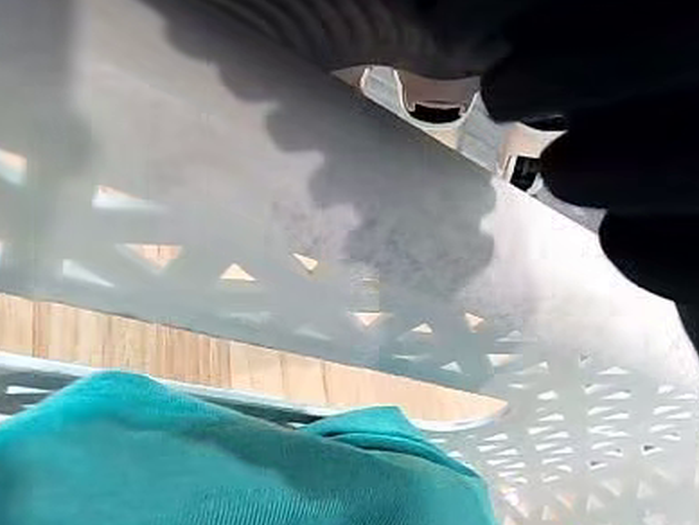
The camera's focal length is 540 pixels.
Distance, the spot at [362, 513] to the spot at [522, 110]?
A) 86 mm
B) 31 mm
C) 19 mm
D) 52 mm
A) 86 mm

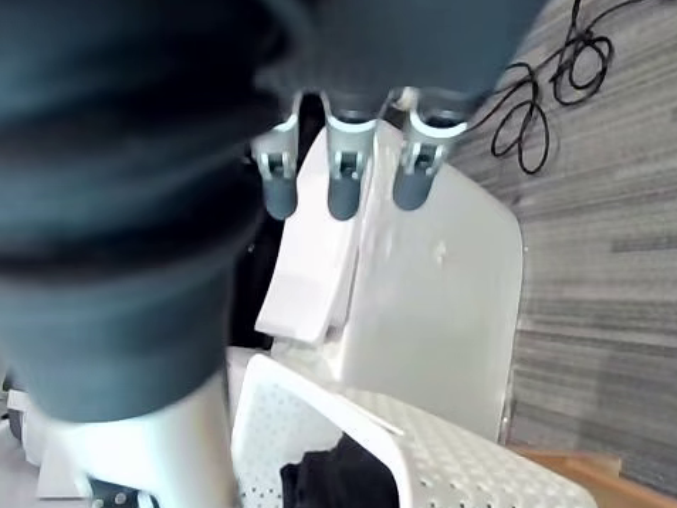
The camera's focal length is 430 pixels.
Distance, the spot at [488, 297] to the spot at [338, 275]?
A) 607 mm
B) 1168 mm
C) 316 mm
C) 316 mm

